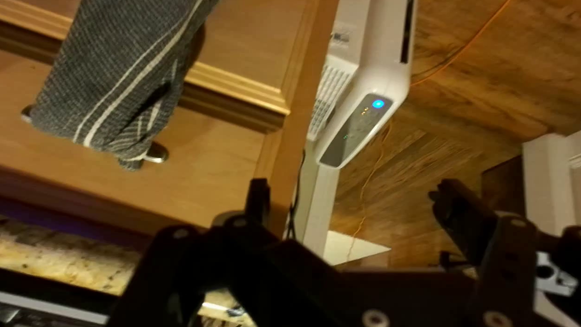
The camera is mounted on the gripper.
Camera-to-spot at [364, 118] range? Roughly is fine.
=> roughly 0.77 m
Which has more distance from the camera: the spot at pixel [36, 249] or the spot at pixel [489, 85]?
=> the spot at pixel [489, 85]
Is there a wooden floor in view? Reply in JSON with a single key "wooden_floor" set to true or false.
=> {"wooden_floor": true}
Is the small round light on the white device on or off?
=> On, glowing blue
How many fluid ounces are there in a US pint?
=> There are 16 US fluid ounces in a US pint.
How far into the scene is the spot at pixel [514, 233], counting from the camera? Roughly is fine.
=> roughly 0.11 m
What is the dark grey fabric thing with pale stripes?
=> It looks like a cloth towel.
